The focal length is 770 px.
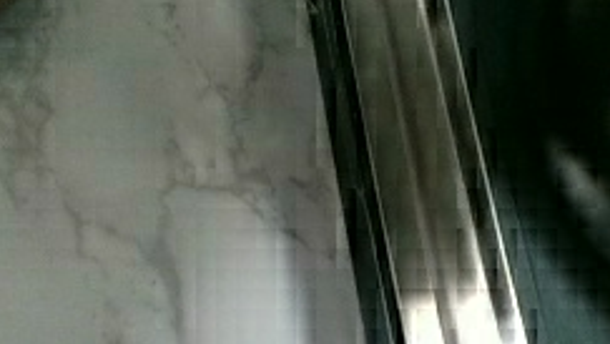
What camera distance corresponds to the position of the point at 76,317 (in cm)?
17.5

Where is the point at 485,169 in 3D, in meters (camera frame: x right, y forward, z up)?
(0.045, 0.190, 0.001)

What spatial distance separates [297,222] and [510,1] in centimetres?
8.7

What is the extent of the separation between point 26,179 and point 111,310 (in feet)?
0.114

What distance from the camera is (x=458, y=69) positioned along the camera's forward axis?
196 millimetres

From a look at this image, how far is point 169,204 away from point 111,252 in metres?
0.019

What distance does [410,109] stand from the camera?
0.192m

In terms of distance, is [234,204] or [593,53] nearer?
[593,53]

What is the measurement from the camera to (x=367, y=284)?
17.7cm

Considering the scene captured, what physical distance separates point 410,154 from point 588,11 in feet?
0.179

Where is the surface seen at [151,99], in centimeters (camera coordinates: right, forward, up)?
(-3.9, 20.1, 1.9)

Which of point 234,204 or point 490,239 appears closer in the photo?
point 490,239

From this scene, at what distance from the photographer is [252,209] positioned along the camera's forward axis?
207 millimetres

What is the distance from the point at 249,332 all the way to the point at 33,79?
8.0 centimetres

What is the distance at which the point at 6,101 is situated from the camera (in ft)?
0.594

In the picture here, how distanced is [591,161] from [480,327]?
5.0cm

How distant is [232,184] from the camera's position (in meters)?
0.206

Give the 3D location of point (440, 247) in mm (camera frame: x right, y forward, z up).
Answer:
(32, 182, -18)

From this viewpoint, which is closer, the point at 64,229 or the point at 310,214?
the point at 64,229

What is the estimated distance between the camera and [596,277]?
22.6 cm

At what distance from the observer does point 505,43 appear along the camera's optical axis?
214 millimetres
